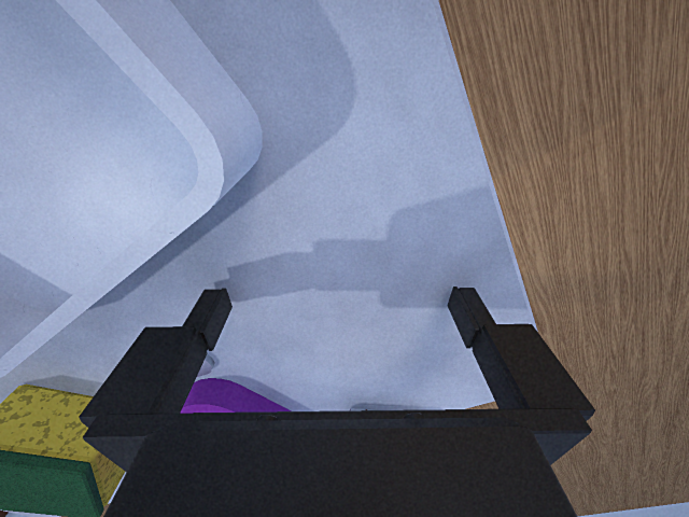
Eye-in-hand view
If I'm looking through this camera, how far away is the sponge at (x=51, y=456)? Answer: 6 inches
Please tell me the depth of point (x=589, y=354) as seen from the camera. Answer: 50 inches
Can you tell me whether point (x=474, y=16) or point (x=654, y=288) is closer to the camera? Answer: point (x=474, y=16)
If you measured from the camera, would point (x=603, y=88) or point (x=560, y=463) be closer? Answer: point (x=603, y=88)
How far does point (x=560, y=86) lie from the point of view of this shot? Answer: 26 inches
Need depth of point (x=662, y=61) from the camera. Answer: 25 inches
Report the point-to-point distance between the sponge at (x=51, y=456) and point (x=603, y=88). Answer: 43 inches
